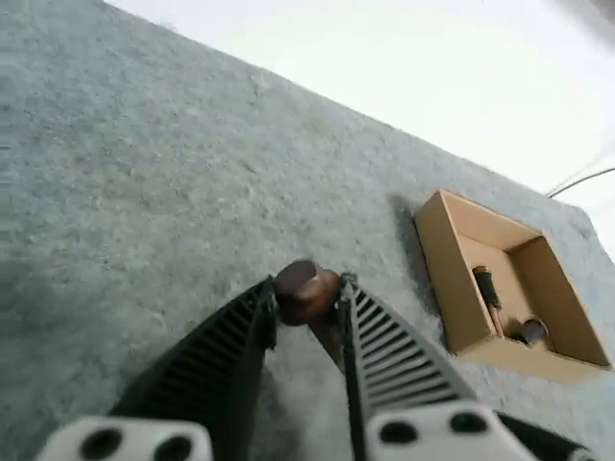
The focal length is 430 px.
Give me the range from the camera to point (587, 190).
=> 28.4 inches
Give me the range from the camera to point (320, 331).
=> 5.5 inches
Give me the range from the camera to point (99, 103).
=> 12.1 inches
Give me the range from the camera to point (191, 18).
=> 16.4 inches
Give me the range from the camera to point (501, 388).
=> 13.3 inches
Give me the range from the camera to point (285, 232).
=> 12.6 inches
